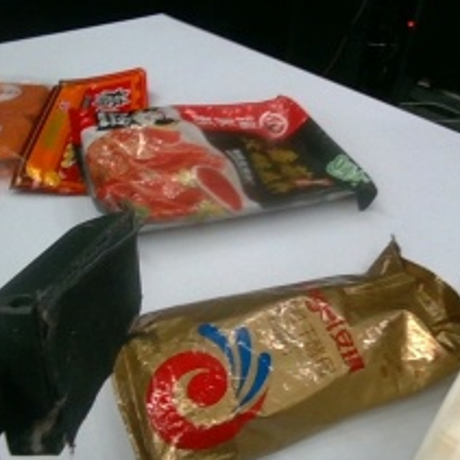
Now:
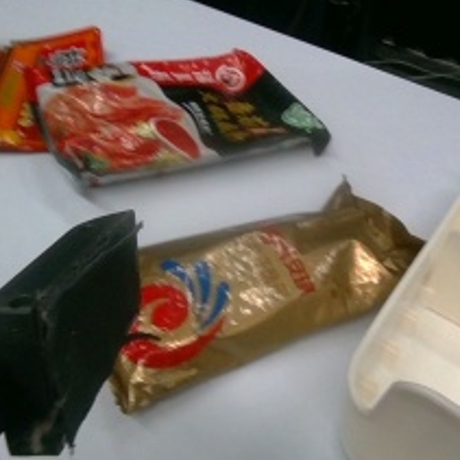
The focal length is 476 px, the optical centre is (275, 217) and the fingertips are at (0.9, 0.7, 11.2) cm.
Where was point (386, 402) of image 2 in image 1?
out of view
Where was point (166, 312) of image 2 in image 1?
[204, 385]
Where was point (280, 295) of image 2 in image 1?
[326, 371]
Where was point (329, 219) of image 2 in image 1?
[378, 285]
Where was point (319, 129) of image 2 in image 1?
[365, 183]
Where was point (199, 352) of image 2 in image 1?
[237, 432]
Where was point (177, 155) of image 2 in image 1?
[218, 206]
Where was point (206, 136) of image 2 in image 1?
[248, 186]
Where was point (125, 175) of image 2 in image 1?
[163, 224]
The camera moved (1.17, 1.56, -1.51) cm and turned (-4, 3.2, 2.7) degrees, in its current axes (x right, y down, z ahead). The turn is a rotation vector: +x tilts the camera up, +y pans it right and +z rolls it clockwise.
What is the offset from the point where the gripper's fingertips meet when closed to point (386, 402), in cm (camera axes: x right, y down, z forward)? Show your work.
Same point in image 1: out of view, so can't triangulate
Estimated depth ≈ 15.1 cm
Right of the camera = (x − centre x) × depth ÷ focal length = (386 − 275) × 15.1 ÷ 476 = 3.5 cm
Down from the camera = (y − centre y) × depth ÷ focal length = (402 − 217) × 15.1 ÷ 476 = 5.9 cm
From the fingertips = (right, down, depth) − fingertips = (3.5, 5.9, 15.1) − (0.9, 0.7, 11.2) = (2.6, 5.2, 3.9) cm
Is that point where the fingertips would close? no
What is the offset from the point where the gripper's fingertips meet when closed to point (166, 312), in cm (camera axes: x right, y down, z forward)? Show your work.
Same point in image 1: (204, 385)
Lens distortion: small
With the camera's turn undone = (204, 385) rotated by (4, -3.2, -2.7) degrees = (186, 354)
Parallax in y = 354 − 312 = 42 px
Pixels from centre = 354 − 217 = 137 px
Depth = (focal length × move down − pixels from centre × move ahead) ÷ parallax = (476 × 1.56 − 137 × (-1.51)) ÷ 42 = (742.56 − (-206.87)) ÷ 42 = 949.43 ÷ 42 = 22.6 cm
Right of the camera = (x − centre x) × depth ÷ focal length = (166 − 275) × 22.6 ÷ 476 = -5.2 cm
Down from the camera = (y − centre y) × depth ÷ focal length = (312 − 217) × 22.6 ÷ 476 = 4.5 cm
From the fingertips = (right, down, depth) − fingertips = (-5.2, 4.5, 22.6) − (0.9, 0.7, 11.2) = (-6.1, 3.8, 11.4) cm
Is that point where the fingertips would close? no
